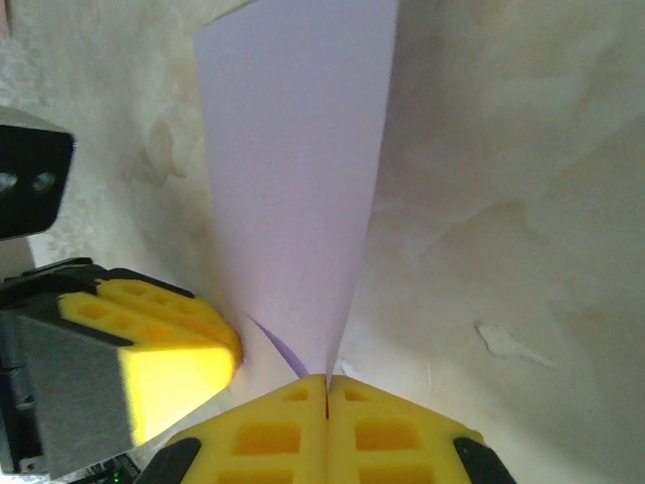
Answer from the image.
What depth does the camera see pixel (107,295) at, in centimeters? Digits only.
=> 15.5
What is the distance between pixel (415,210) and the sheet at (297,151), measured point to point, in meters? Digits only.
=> 0.042
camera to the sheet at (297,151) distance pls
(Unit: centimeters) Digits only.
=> 11.5
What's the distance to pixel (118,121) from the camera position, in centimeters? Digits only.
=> 20.4
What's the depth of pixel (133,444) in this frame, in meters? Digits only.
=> 0.128
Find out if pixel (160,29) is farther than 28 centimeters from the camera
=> no
